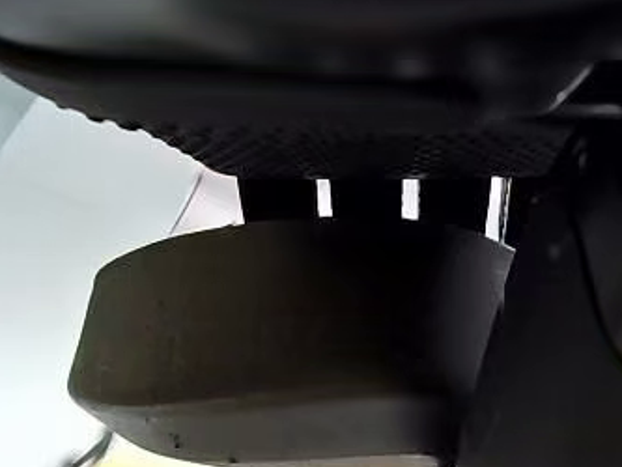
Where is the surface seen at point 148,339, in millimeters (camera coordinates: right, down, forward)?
(-31, 21, 115)

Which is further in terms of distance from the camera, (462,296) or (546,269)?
(462,296)

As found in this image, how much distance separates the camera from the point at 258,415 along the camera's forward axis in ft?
0.327

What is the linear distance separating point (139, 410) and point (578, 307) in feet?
0.274

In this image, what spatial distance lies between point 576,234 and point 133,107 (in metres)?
0.050

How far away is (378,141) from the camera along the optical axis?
0.079m

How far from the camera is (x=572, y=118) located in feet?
0.200

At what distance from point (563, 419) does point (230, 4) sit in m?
0.055

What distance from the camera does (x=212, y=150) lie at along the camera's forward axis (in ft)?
0.294

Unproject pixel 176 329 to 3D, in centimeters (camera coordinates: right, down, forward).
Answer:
(-2.5, 1.9, 11.2)

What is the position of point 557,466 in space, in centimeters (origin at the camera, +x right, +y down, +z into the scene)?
(3.0, 2.9, 6.3)

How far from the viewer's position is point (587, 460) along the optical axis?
0.199ft

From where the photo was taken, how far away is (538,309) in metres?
0.063

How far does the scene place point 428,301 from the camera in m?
0.095

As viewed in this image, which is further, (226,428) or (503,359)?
(226,428)

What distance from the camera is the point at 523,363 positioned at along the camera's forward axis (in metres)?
0.065

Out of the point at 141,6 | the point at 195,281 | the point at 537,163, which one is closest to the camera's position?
the point at 141,6

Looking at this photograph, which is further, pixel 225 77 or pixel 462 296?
pixel 462 296

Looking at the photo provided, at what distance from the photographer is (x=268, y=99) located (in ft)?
0.199

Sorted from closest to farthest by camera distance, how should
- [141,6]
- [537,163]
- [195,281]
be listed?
1. [141,6]
2. [537,163]
3. [195,281]

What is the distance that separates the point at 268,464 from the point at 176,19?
3.30 inches
